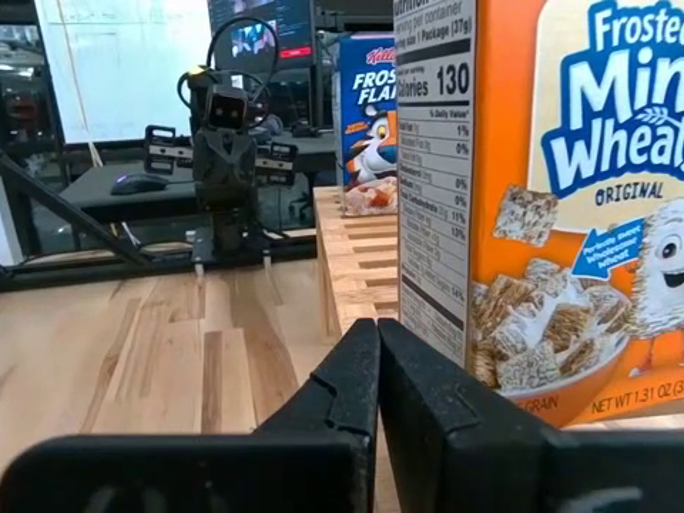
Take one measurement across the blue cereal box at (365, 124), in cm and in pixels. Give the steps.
Physical size ≈ 12.0 cm
Edge pixels: (365, 34), (365, 214)
Size in the image = 214 − 34 = 180 px
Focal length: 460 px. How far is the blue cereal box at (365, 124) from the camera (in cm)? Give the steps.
Depth = focal length × physical size / size in the image = 460 × 12.0 / 180 = 30.7 cm
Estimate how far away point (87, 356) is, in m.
0.496
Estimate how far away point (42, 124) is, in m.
2.950
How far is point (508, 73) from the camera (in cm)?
8.5
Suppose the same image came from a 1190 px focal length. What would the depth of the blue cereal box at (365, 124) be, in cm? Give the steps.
Depth = focal length × physical size / size in the image = 1190 × 12.0 / 180 = 79.3 cm
